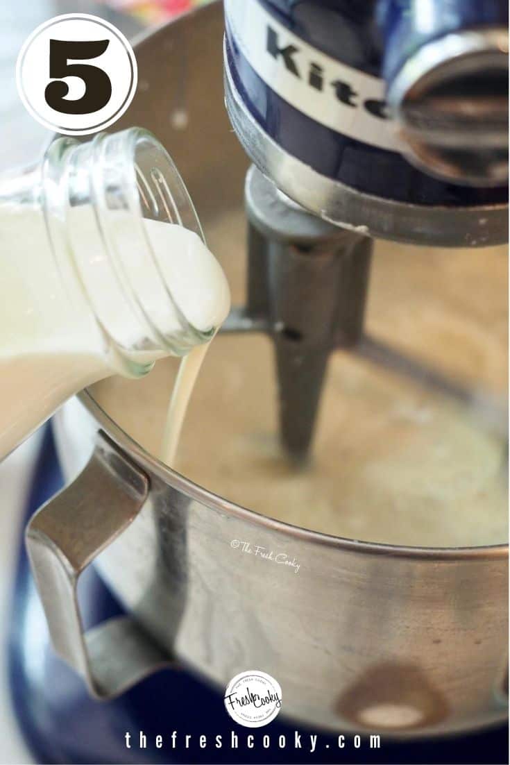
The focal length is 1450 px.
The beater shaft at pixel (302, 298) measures 1.8 inches across.
